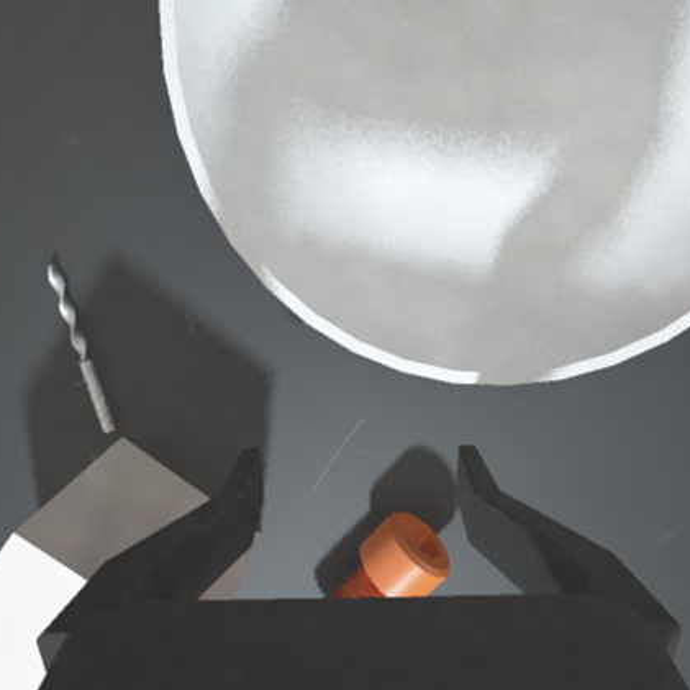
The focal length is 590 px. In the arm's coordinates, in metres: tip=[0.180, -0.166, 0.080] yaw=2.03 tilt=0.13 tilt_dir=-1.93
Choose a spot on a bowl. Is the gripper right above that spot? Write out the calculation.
Bowl: pixel (515, 154)
Where the gripper would land: (369, 419)
Error right in the picture ≈ 0.038 m
Error up in the picture ≈ 0.077 m
Picture right, in the arm's axes = (cos(yaw), sin(yaw)) = (cos(2.03), sin(2.03)) = (-0.443, 0.896)
Picture up, in the arm's axes = (-sin(yaw), cos(yaw)) = (-0.896, -0.443)
Move = error right × picture right + error up × picture up = 0.038 × (-0.443, 0.896) + 0.077 × (-0.896, -0.443) = (-0.086, 0.000) m
Goal = tip + move = (0.180, -0.166) + (-0.086, 0.000) = (0.094, -0.166) m
Length of the move = √((-0.086)² + 0.000²) = 0.086 m
Lined up (within 0.02 m)? 0.086 ≥ 0.02, so no
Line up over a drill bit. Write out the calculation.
Drill bit: pixel (82, 349)
Where the gripper would land: (369, 419)
Error right in the picture ≈ -0.087 m
Error up in the picture ≈ 0.022 m
Picture right, in the arm's axes = (cos(yaw), sin(yaw)) = (cos(2.03), sin(2.03)) = (-0.443, 0.896)
Picture up, in the arm's axes = (-sin(yaw), cos(yaw)) = (-0.896, -0.443)
Move = error right × picture right + error up × picture up = -0.087 × (-0.443, 0.896) + 0.022 × (-0.896, -0.443) = (0.019, -0.088) m
Goal = tip + move = (0.180, -0.166) + (0.019, -0.088) = (0.199, -0.254) m
Length of the move = √(0.019² + (-0.088)²) = 0.090 m
Lined up already (within 0.02 m)? 0.090 ≥ 0.02, so no
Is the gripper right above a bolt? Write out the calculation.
Bolt: pixel (399, 561)
Where the gripper would land: (369, 419)
Error right in the picture ≈ 0.010 m
Error up in the picture ≈ -0.034 m
Picture right, in the arm's axes = (cos(yaw), sin(yaw)) = (cos(2.03), sin(2.03)) = (-0.443, 0.896)
Picture up, in the arm's axes = (-sin(yaw), cos(yaw)) = (-0.896, -0.443)
Move = error right × picture right + error up × picture up = 0.010 × (-0.443, 0.896) + (-0.034) × (-0.896, -0.443) = (0.026, 0.024) m
Goal = tip + move = (0.180, -0.166) + (0.026, 0.024) = (0.206, -0.142) m
Length of the move = √(0.026² + 0.024²) = 0.035 m
Lined up (within 0.02 m)? 0.035 ≥ 0.02, so no
